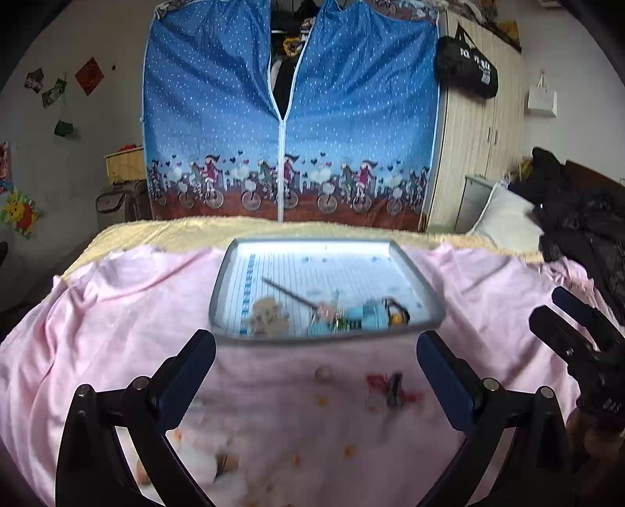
The distance of the surface at (250, 341) from the surface at (197, 233) is about 349 mm.
In the depth comparison of the surface at (384, 210) and the surface at (485, 305), the closer one is the surface at (485, 305).
The distance between the lens and the surface at (250, 341) is 283 mm.
Looking at the surface at (317, 136) and the surface at (197, 233), what sits nearer the lens is the surface at (197, 233).
The surface at (404, 88) sits 850 mm from the camera.
Relative to the camera, the surface at (464, 274) sits at a depth of 437 mm.
